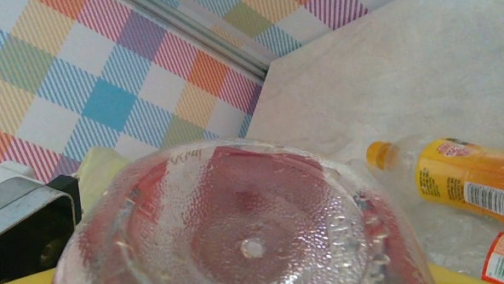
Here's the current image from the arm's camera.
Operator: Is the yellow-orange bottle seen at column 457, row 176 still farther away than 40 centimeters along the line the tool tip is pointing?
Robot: Nope
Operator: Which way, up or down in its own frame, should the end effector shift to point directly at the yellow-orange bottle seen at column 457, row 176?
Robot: down
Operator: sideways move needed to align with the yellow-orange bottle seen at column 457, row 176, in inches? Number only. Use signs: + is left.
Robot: -7.3
